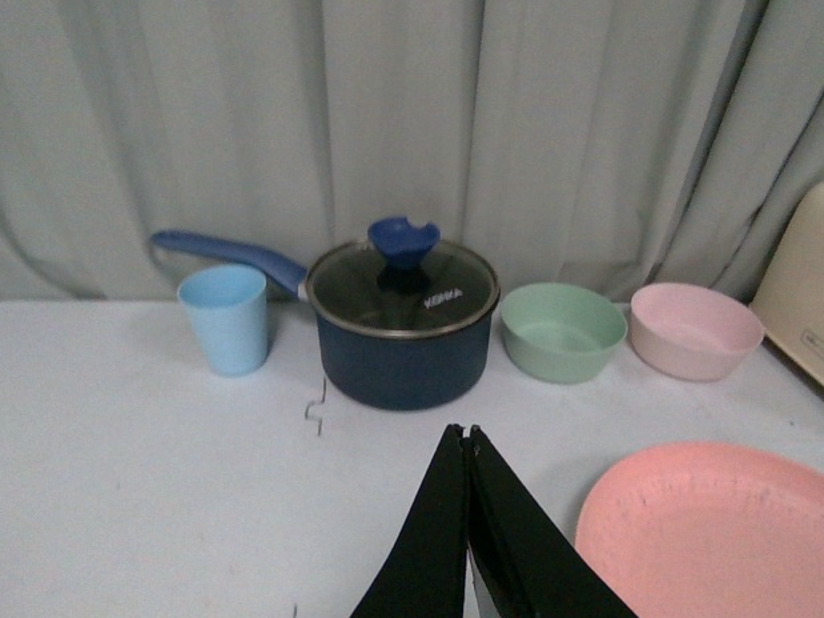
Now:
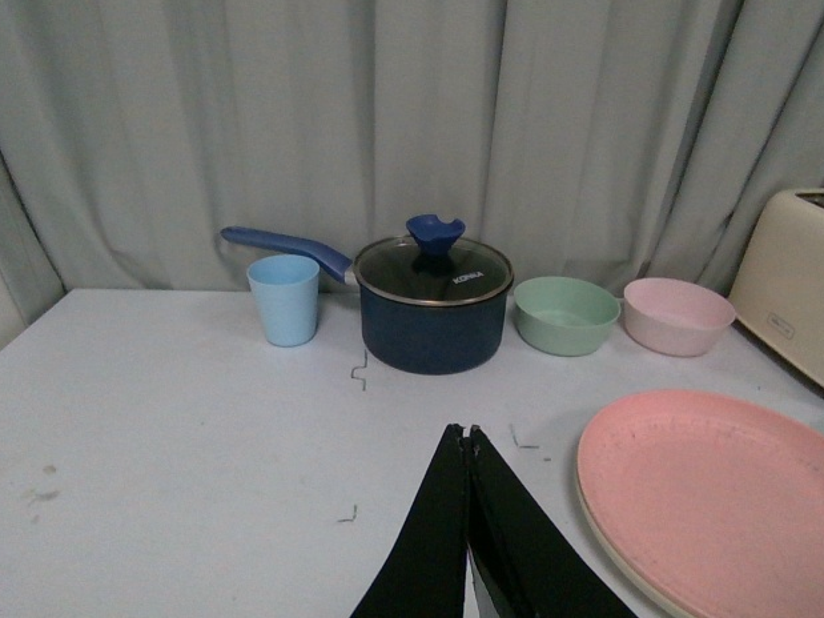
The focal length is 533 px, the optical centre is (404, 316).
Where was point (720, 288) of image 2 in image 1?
[743, 290]
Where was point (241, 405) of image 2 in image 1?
[169, 458]
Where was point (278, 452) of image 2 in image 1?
[207, 526]
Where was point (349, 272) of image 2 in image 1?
[302, 288]
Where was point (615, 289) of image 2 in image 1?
[620, 295]
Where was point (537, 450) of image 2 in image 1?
hidden
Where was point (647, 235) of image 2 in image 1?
[660, 235]
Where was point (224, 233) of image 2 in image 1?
[156, 239]
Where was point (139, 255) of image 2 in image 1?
[60, 263]
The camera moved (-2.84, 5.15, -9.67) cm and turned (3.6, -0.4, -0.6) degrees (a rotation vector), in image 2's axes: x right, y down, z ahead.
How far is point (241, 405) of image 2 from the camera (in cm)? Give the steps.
Same point in image 1: (169, 458)
Lens distortion: small
Without the rotation = (169, 458) rotated by (-3.6, 0.4, 0.6) degrees = (167, 492)
Parallax in y = 492 - 405 = 87 px
Pixels from centre = 492 - 316 = 176 px
Depth = (focal length * move down - pixels from centre * move ahead) / parallax = (533 * 5.15 - 176 * (-9.67)) / 87 = (2744.95 - (-1701.92)) / 87 = 4446.87 / 87 = 51.1 cm
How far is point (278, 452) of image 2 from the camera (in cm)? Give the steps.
Same point in image 1: (207, 526)
Lens distortion: small
Without the rotation = (207, 526) rotated by (-3.6, 0.4, 0.6) degrees = (203, 563)
Parallax in y = 563 - 452 = 111 px
Pixels from centre = 563 - 316 = 247 px
Depth = (focal length * move down - pixels from centre * move ahead) / parallax = (533 * 5.15 - 247 * (-9.67)) / 111 = (2744.95 - (-2388.49)) / 111 = 5133.44 / 111 = 46.2 cm
